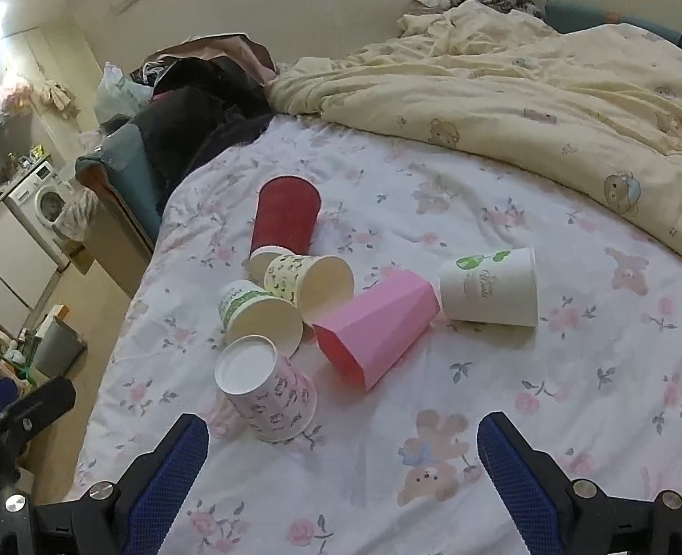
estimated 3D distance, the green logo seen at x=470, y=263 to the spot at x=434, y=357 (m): 0.085
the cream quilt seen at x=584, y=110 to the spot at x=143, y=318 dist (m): 0.724
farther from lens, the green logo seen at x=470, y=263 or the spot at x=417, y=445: green logo seen at x=470, y=263
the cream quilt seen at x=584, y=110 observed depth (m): 0.415
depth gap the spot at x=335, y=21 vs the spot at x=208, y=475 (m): 1.006
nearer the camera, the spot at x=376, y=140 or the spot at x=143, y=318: spot at x=143, y=318
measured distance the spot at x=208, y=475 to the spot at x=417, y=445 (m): 0.178
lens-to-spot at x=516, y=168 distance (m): 0.437
